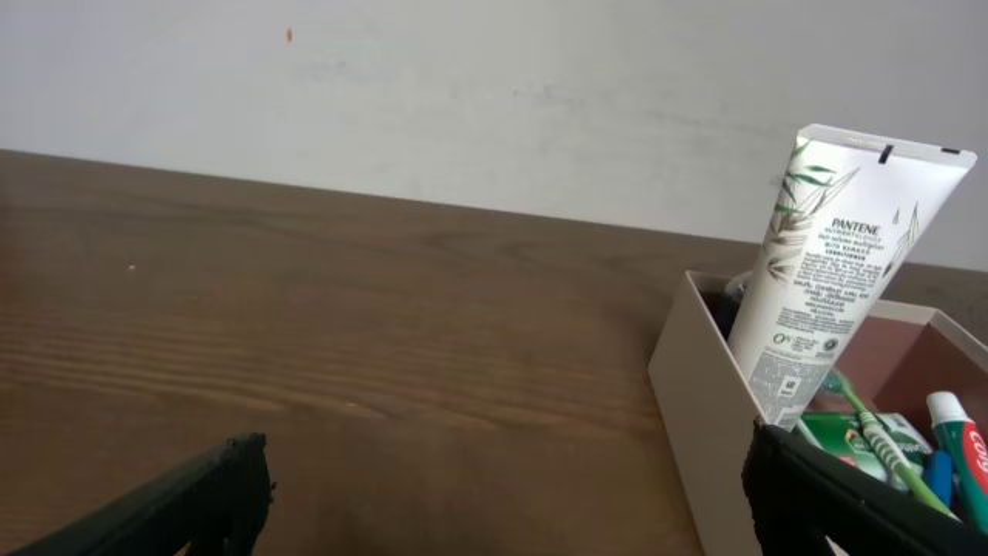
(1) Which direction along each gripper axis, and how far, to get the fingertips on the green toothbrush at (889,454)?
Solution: 0.24m to the right; 0.16m down; 0.15m forward
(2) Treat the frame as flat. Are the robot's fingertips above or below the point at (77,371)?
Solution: Below
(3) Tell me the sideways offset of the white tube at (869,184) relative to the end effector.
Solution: 0.17m to the right
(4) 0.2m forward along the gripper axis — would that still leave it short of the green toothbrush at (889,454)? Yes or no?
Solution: No
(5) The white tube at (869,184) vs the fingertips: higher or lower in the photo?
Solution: Higher
